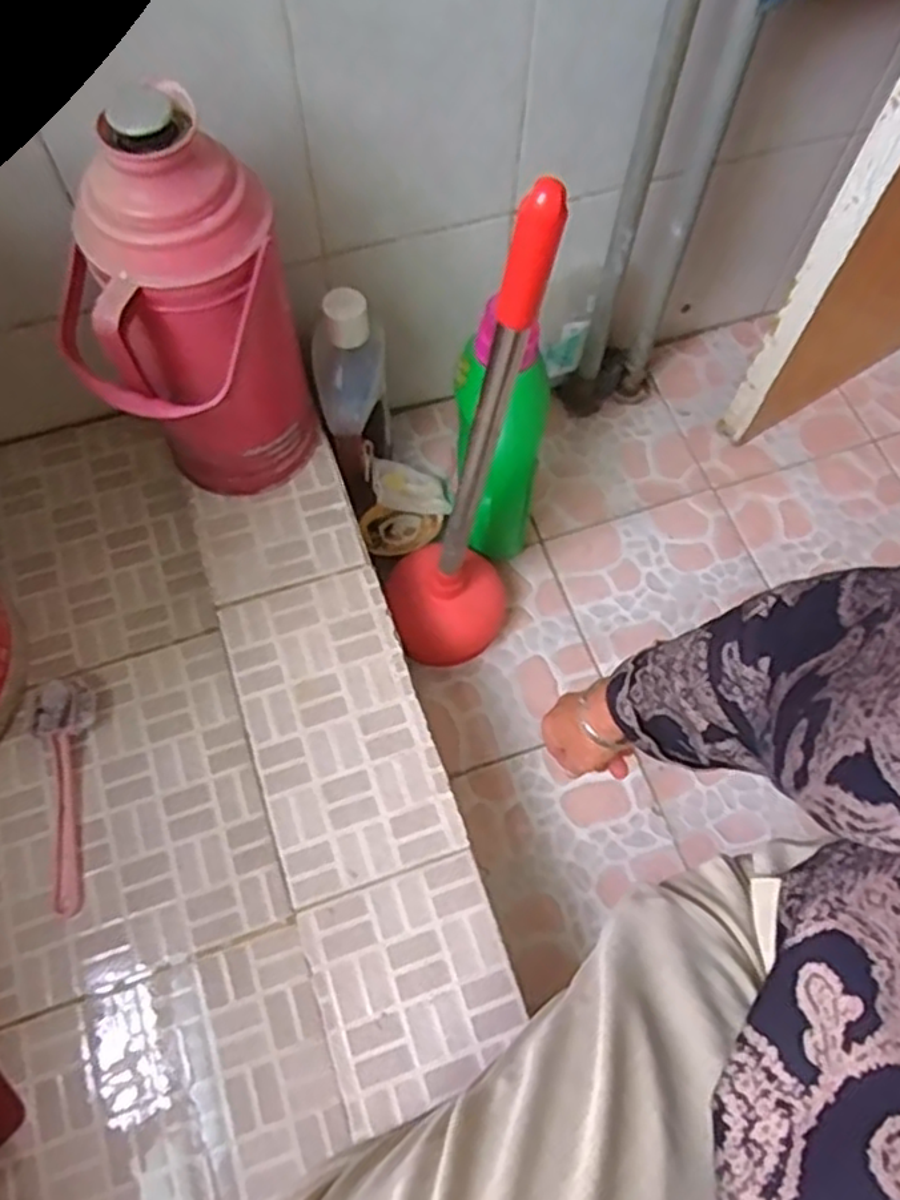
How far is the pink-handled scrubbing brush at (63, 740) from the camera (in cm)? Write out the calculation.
Edge pixels: (63, 679), (63, 917)
Actual size across the line of sight ≈ 22.4 cm
Apparent size = 917 - 679 = 238 px
Focal length ≈ 810 px
Distance from the camera = focal length × actual size / apparent size = 810 × 22.4 / 238 = 76.2 cm
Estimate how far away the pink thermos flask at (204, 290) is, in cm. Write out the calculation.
Edge pixels: (133, 87), (220, 495)
Actual size across the line of sight ≈ 35.6 cm
Apparent size = √((220 - 133)² + (495 - 87)²) = 417 px
Distance from the camera = focal length × actual size / apparent size = 810 × 35.6 / 417 = 69.2 cm
